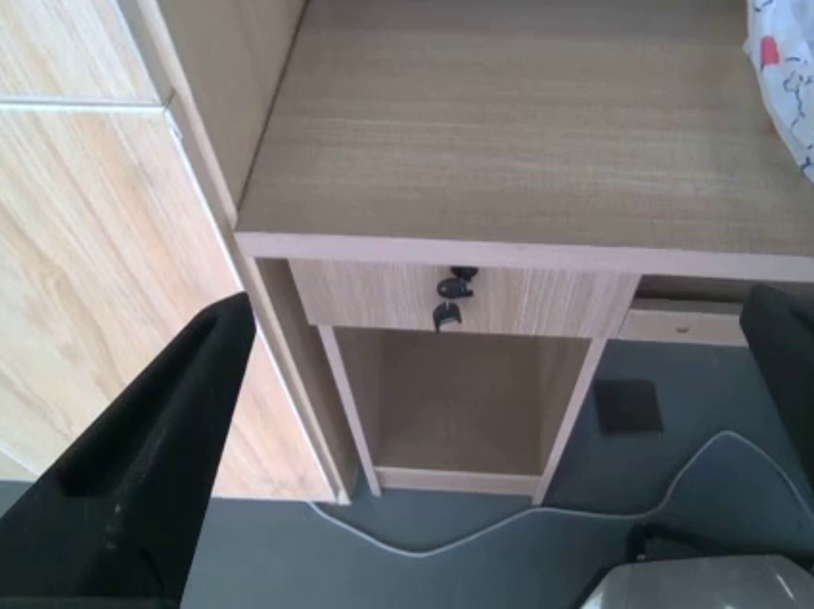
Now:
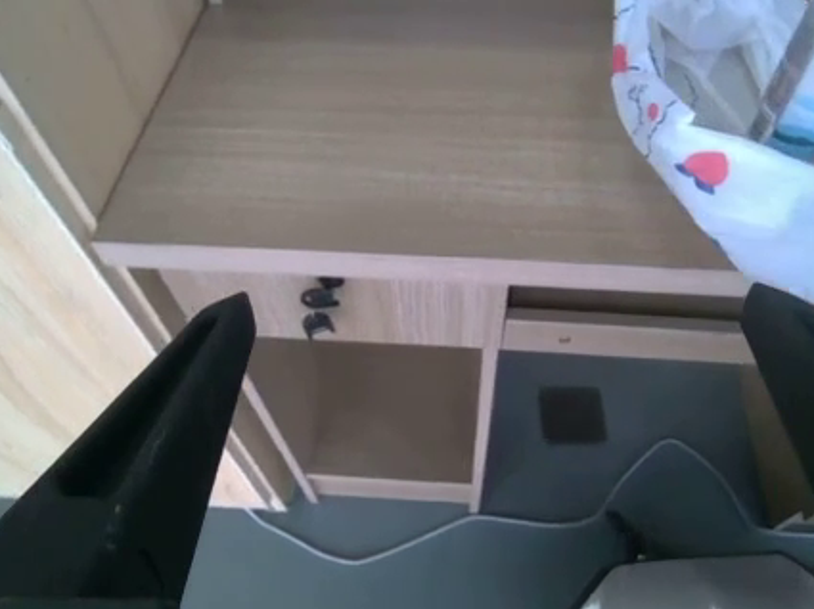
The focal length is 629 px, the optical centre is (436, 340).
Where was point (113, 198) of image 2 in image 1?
[249, 188]
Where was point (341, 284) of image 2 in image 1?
[475, 274]
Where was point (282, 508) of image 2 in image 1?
[346, 501]
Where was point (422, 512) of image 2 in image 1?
[486, 504]
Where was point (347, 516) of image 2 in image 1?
[411, 508]
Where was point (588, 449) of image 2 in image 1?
[647, 441]
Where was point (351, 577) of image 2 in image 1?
[418, 569]
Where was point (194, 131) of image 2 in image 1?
[320, 121]
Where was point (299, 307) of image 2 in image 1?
[431, 297]
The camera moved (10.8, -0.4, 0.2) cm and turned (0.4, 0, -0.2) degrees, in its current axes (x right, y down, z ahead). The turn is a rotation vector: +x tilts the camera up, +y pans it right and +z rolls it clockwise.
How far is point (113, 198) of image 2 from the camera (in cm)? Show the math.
Match in image 1: (249, 188)
Lens distortion: small
Corrected for the turn = (249, 188) rotated by (-0.4, 0, 0.2) degrees = (250, 192)
Parallax in x = 250 - 113 = 137 px
Pixels from centre = 250 - 436 = -186 px
Depth = (focal length * move right - pixels from centre * move ahead) / parallax = (629 * 10.8 - (-186) * 0.2) / 137 = (6793.2 - (-37.2)) / 137 = 6830.4 / 137 = 49.9 cm
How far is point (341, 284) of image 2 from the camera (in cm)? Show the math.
Match in image 1: (475, 274)
Lens distortion: small
Corrected for the turn = (475, 274) rotated by (-0.4, 0, 0.2) degrees = (475, 279)
Parallax in x = 475 - 341 = 134 px
Pixels from centre = 475 - 436 = 39 px
Depth = (focal length * move right - pixels from centre * move ahead) / parallax = (629 * 10.8 - 39 * 0.2) / 134 = (6793.2 - 7.8) / 134 = 6785.4 / 134 = 50.6 cm
